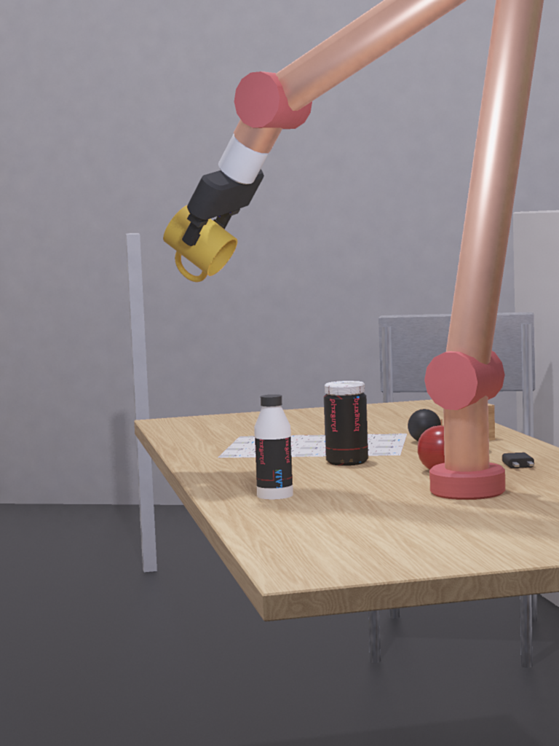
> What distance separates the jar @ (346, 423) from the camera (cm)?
Around 209 centimeters.
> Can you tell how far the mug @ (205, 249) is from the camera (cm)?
Around 204 centimeters.
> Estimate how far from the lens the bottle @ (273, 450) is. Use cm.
Around 187 centimeters.
